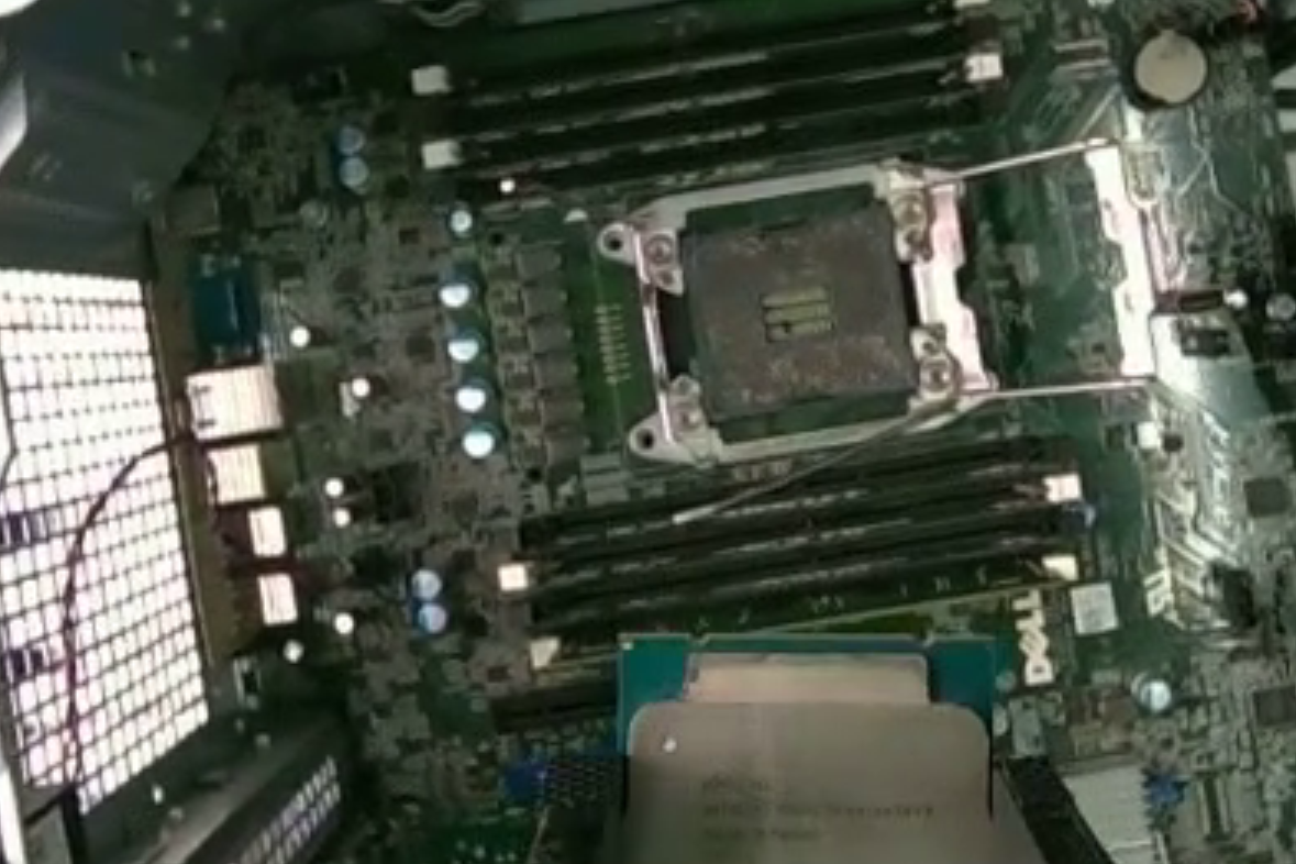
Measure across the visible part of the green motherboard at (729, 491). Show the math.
Actual size ≈ 27.8 cm
Endpoints: (291, 531), (1286, 441)
Size in pixels = √((1286 - 291)² + (531 - 441)²) = 999 px
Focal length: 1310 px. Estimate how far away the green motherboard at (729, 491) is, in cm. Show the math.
Depth = focal length × actual size / size in pixels = 1310 × 27.8 / 999 = 36.5 cm
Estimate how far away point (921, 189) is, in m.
0.359
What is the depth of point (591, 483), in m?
0.364
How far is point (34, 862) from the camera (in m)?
0.217
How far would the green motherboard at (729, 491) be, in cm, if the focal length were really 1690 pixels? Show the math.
Depth = focal length × actual size / size in pixels = 1690 × 27.8 / 999 = 47.0 cm
